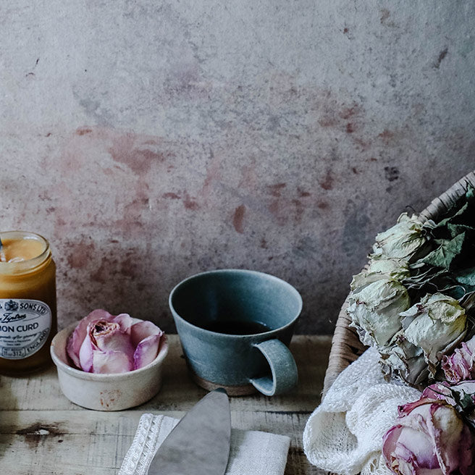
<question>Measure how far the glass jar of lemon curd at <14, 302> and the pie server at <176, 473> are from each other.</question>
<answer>193 mm.</answer>
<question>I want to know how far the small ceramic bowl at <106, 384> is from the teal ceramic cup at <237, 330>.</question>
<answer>120 mm.</answer>
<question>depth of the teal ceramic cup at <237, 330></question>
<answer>886 mm.</answer>
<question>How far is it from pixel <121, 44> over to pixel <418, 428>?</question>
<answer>373 mm.</answer>
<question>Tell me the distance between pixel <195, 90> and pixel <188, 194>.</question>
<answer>87 mm.</answer>
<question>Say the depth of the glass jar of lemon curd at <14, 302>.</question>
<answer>857 mm.</answer>
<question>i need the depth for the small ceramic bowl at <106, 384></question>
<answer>846 mm.</answer>
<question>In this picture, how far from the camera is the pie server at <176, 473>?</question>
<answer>777 mm.</answer>
